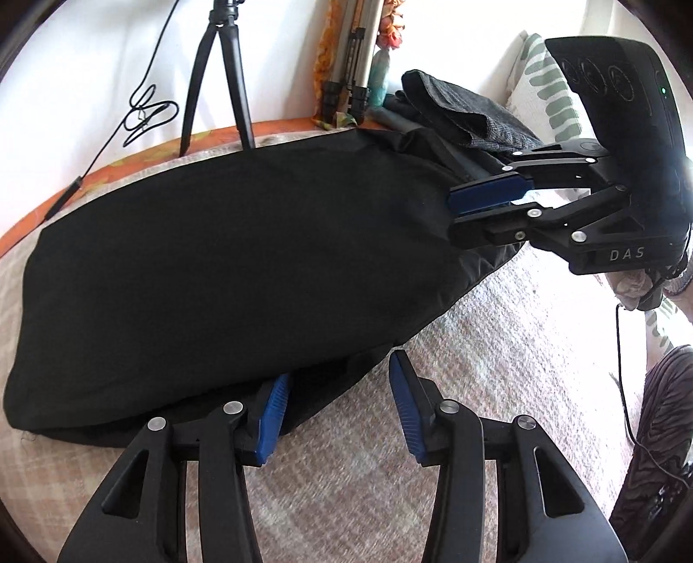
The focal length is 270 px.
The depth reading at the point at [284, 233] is 172 millimeters.
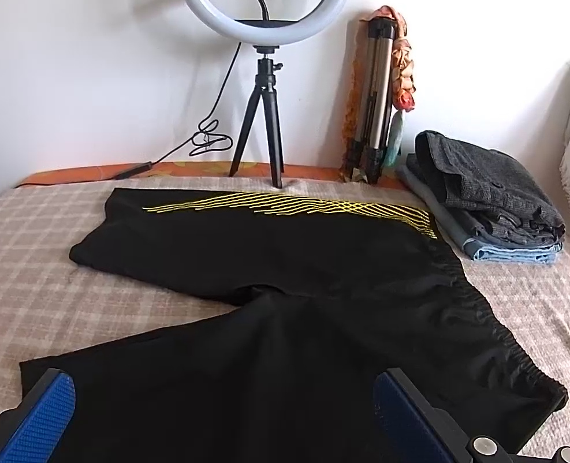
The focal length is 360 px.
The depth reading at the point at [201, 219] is 457 millimeters.
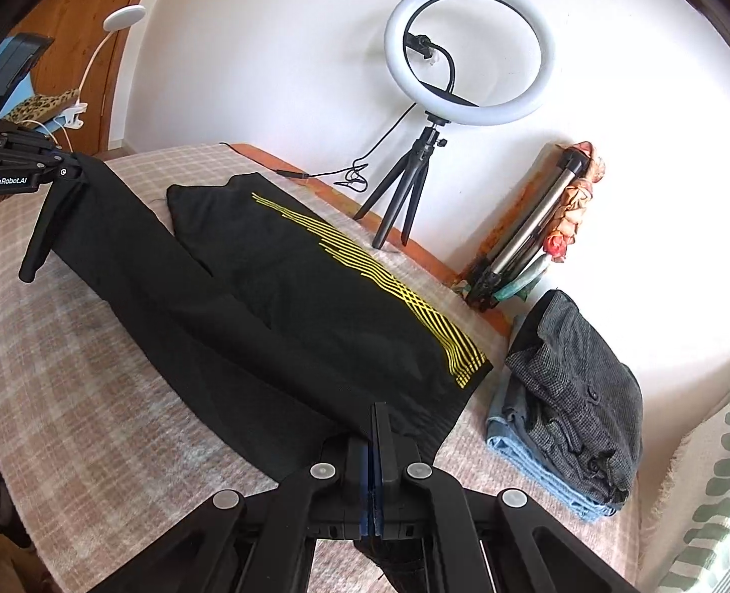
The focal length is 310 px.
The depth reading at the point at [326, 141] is 596 millimeters.
